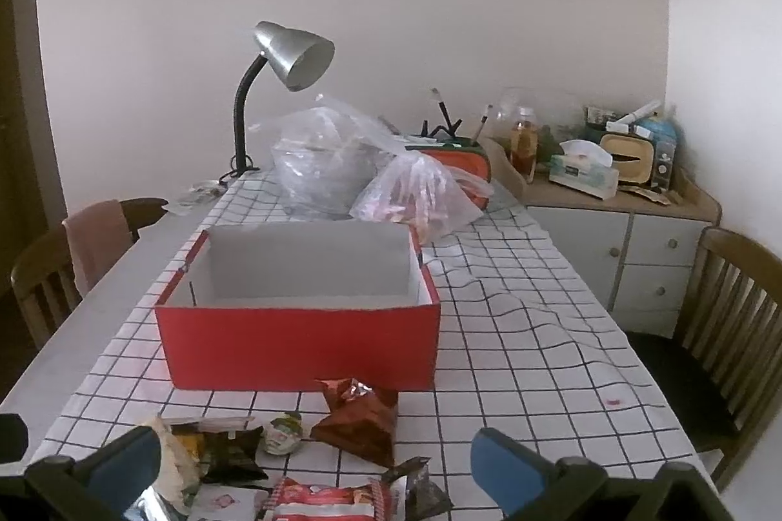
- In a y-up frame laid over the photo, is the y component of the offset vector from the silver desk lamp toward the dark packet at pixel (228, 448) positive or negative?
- negative
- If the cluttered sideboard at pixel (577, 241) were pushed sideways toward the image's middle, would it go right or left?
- left
